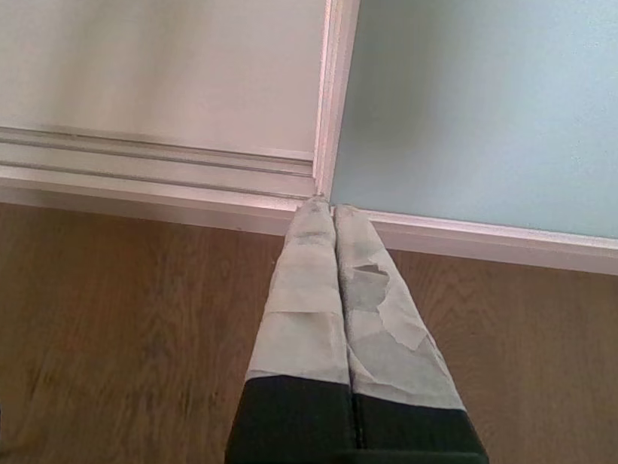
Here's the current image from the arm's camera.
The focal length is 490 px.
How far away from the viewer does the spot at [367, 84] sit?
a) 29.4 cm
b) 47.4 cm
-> b
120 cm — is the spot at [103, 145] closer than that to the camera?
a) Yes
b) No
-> a
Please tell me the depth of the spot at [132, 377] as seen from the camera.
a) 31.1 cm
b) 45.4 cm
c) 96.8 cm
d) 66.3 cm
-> d
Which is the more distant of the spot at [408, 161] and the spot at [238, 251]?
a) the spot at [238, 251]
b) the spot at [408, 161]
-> a
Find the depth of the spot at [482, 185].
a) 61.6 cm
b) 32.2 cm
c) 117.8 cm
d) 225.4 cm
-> a
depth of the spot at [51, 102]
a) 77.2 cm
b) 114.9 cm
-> a
